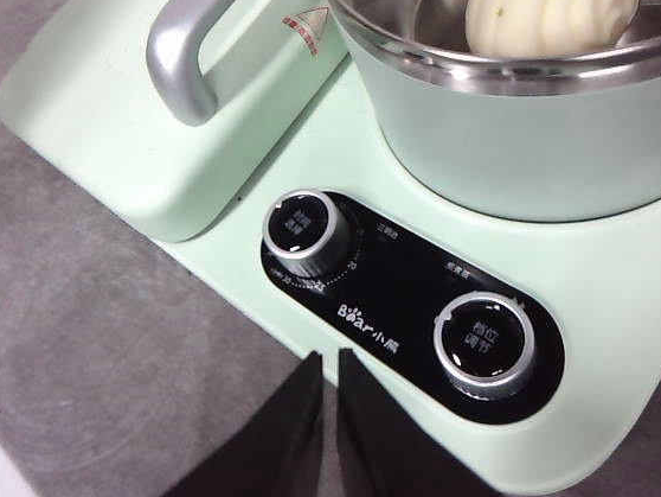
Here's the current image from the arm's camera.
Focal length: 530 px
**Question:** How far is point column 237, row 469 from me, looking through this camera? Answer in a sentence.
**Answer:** The distance between the lens and point column 237, row 469 is 76 mm.

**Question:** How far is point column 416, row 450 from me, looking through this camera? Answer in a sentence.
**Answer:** The distance between the lens and point column 416, row 450 is 80 mm.

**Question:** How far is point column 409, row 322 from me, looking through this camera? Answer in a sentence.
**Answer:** The distance between the lens and point column 409, row 322 is 207 mm.

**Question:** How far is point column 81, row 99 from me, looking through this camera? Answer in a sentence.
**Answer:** The distance between the lens and point column 81, row 99 is 271 mm.

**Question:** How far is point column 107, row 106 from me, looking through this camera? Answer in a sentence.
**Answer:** The distance between the lens and point column 107, row 106 is 263 mm.

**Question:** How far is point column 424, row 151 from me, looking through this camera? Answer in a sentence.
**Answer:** The distance between the lens and point column 424, row 151 is 200 mm.

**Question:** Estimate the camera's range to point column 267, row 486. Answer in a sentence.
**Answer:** The range from the camera to point column 267, row 486 is 72 mm.

